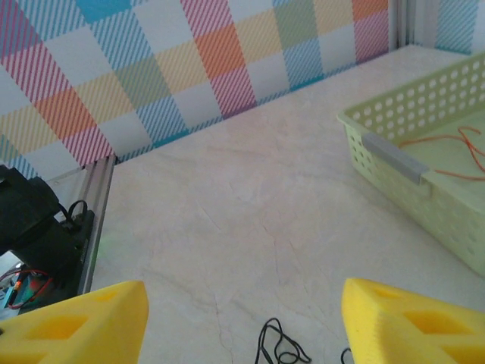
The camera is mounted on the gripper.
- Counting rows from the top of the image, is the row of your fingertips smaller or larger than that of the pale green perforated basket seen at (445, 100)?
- Larger.
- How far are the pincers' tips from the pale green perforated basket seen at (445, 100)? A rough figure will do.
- Roughly 409 mm.
